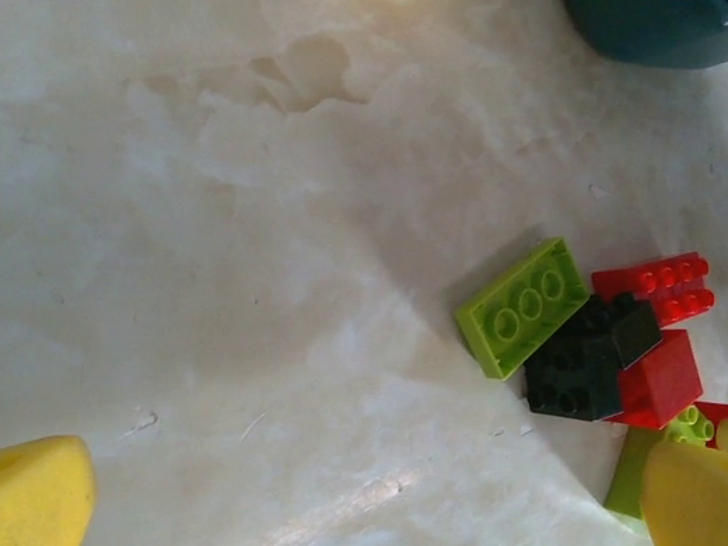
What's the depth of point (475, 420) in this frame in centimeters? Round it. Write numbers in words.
Twenty-two centimetres
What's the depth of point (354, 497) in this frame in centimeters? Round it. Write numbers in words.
Nineteen centimetres
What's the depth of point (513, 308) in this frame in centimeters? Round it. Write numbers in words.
Twenty-three centimetres
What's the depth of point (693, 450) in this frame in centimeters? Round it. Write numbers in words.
Nine centimetres
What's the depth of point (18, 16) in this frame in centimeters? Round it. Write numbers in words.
Fifteen centimetres
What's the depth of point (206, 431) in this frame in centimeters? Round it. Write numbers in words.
Seventeen centimetres
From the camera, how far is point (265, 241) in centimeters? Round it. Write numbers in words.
Eighteen centimetres
